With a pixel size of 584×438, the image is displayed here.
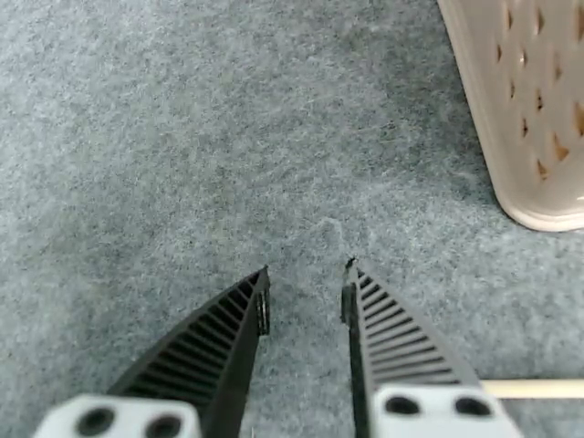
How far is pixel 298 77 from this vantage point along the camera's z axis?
199 mm

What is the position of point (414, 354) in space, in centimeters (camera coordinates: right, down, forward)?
(2.6, 2.9, 8.9)

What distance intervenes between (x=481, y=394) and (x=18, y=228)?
222 mm

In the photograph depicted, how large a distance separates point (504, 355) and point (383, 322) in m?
0.07

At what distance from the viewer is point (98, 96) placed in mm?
227

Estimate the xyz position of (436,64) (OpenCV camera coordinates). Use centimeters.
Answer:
(6.4, -6.8, 18.4)

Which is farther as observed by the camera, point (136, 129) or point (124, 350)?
point (136, 129)

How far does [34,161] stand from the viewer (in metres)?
0.22

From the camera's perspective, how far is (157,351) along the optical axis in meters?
0.09

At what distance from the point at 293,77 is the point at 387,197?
0.252 ft

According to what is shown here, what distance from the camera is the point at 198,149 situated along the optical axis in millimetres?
200

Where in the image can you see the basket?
(538, 119)

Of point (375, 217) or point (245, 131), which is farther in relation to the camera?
point (245, 131)

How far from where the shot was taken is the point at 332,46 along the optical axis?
20.0cm

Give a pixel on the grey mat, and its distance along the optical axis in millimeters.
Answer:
[183,137], 205 millimeters

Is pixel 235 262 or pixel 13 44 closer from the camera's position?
pixel 235 262

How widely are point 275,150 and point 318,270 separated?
0.06 m

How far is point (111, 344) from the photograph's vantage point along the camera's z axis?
0.587 feet

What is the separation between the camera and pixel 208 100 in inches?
8.19
